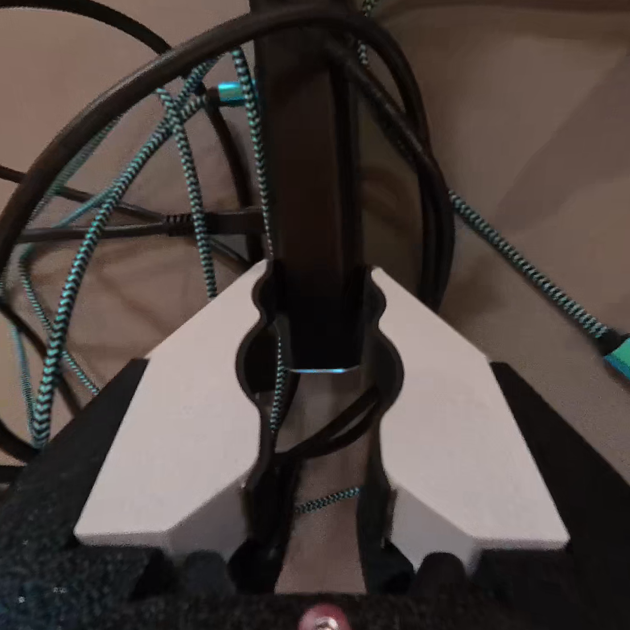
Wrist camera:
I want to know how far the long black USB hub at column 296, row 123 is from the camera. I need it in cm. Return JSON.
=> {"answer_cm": 11.7}
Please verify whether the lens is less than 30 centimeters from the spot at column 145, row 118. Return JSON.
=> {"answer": true}
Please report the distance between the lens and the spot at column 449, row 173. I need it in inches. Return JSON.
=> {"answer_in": 6.1}
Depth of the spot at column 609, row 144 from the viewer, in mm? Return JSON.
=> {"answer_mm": 139}
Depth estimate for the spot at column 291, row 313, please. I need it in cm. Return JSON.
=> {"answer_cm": 13.3}
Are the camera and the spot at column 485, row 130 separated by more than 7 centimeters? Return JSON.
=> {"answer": true}
